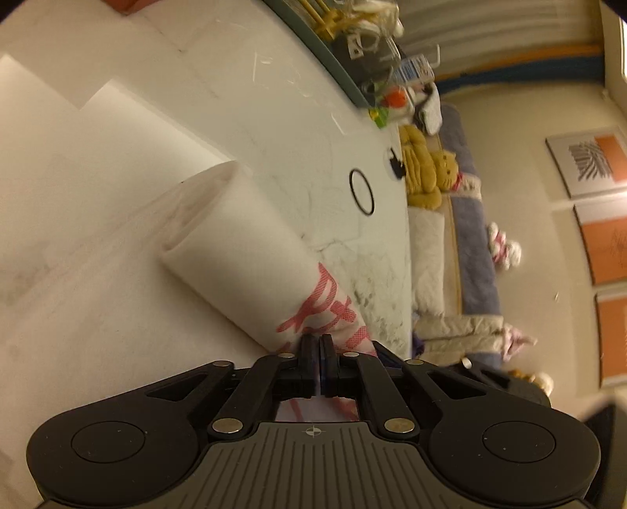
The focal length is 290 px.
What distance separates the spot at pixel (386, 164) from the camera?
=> 15.9 inches, roughly.
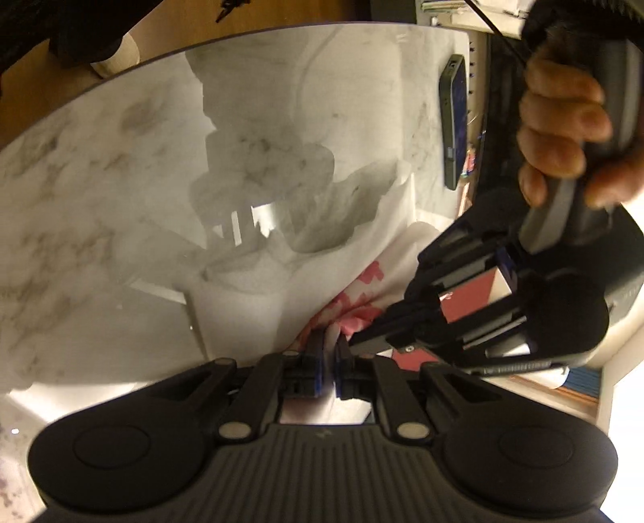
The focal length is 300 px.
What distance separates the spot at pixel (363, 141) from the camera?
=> 5.9 inches, roughly.
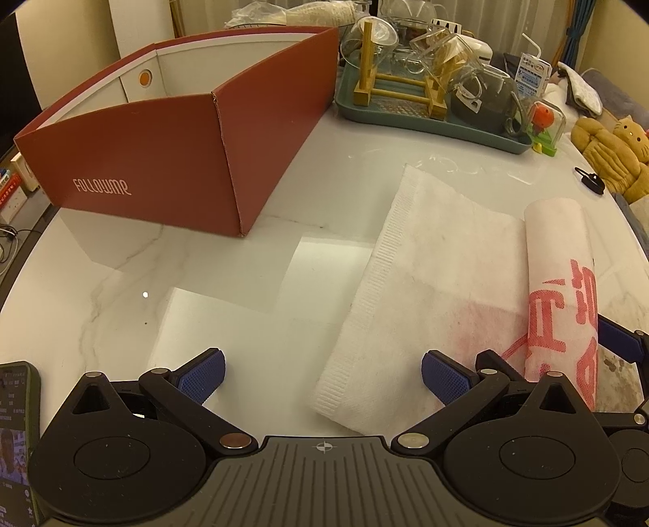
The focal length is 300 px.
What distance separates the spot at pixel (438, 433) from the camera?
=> 2.5 inches, roughly.
